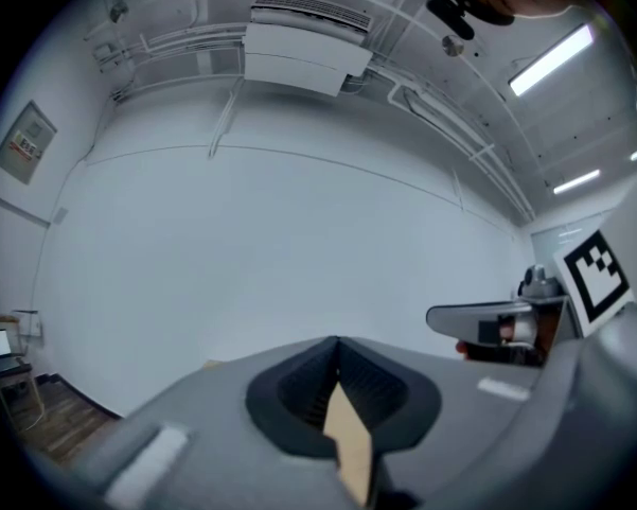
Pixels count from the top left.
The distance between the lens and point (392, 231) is 108.4 cm.
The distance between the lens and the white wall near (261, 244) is 84.1 cm.
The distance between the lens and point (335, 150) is 110.6 cm.
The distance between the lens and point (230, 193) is 84.9 cm.
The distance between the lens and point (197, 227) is 76.6 cm.
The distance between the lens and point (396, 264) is 103.8 cm.
